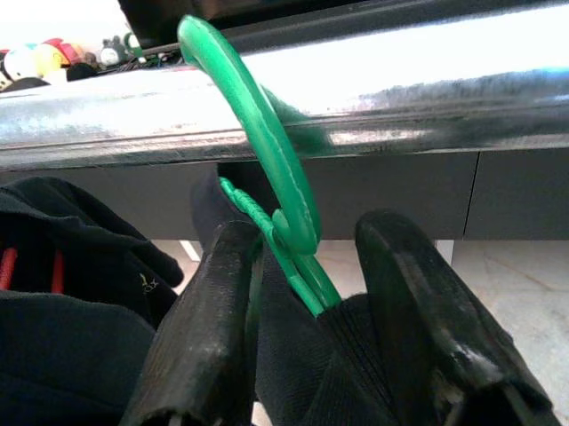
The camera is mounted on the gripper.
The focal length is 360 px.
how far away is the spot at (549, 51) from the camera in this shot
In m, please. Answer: 0.075 m
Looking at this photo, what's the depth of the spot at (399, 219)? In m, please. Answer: 0.090 m
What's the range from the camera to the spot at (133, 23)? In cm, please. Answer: 82.7 cm
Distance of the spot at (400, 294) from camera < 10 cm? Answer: yes
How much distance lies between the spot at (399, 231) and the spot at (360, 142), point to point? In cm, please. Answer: 2.5 cm
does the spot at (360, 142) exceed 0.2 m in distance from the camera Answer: no
